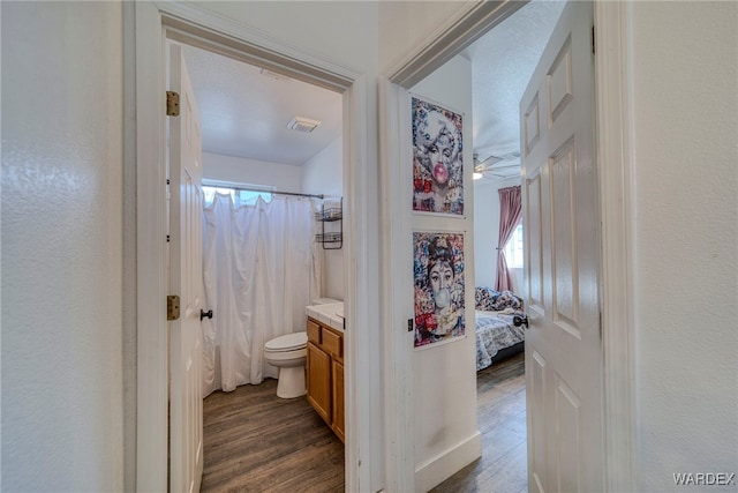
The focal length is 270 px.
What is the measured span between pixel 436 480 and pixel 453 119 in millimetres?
2041

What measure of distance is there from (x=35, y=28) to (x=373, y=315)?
1.19 m

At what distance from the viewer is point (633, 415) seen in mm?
558

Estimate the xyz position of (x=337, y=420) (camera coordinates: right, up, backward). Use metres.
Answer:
(-0.20, -1.12, -1.75)

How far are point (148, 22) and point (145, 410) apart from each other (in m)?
1.18

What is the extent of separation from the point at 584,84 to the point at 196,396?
6.50 ft

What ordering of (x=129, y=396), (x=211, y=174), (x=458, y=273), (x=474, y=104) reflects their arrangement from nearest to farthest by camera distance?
1. (x=129, y=396)
2. (x=458, y=273)
3. (x=474, y=104)
4. (x=211, y=174)

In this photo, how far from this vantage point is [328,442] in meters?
1.81

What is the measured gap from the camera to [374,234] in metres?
1.25

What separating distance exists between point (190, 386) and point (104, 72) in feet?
3.90

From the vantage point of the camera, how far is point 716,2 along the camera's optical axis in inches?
18.6

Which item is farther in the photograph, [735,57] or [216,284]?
[216,284]

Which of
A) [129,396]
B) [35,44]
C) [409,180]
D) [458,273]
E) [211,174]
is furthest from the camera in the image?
[211,174]

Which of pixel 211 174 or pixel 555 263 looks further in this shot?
pixel 211 174

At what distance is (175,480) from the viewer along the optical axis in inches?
37.1

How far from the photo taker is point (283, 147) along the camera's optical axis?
3102mm

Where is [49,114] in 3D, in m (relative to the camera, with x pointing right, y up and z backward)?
(-0.55, 0.23, -0.47)

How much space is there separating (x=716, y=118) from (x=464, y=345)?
4.66ft

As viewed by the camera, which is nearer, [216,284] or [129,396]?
[129,396]

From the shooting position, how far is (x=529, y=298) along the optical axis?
52.0 inches

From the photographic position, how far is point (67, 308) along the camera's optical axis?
0.52 meters

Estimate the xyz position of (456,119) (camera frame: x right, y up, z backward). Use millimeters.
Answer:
(527, 768, -1650)

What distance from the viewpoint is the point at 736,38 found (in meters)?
0.45
